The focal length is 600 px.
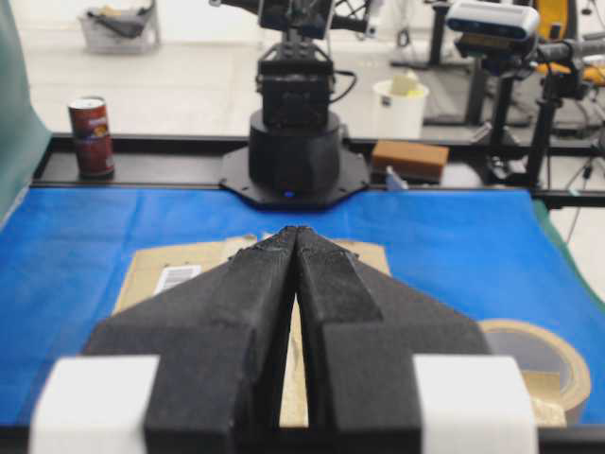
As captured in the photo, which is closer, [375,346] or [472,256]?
[375,346]

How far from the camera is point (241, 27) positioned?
13.679 feet

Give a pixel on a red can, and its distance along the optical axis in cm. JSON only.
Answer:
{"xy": [92, 136], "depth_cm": 82.2}

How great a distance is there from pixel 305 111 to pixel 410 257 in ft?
0.733

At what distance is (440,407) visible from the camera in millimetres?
62

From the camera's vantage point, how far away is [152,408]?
6.1 cm

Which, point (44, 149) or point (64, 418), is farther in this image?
point (44, 149)

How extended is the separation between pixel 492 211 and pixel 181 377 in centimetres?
74.0

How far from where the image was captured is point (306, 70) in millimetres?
721

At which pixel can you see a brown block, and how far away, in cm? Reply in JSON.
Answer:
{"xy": [410, 158], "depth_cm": 84.4}

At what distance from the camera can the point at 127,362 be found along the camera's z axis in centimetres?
6.7

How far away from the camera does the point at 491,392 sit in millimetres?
63

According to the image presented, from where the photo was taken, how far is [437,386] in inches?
2.53

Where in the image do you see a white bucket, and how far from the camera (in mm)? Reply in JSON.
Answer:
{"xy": [400, 108], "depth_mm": 2526}

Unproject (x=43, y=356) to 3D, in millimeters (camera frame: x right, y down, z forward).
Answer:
(-213, 115, 516)

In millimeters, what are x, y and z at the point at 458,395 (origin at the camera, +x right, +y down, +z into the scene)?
(17, 18, 63)

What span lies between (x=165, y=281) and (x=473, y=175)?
55.6 cm

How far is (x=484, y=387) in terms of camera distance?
0.064 m

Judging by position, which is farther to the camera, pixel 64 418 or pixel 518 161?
pixel 518 161
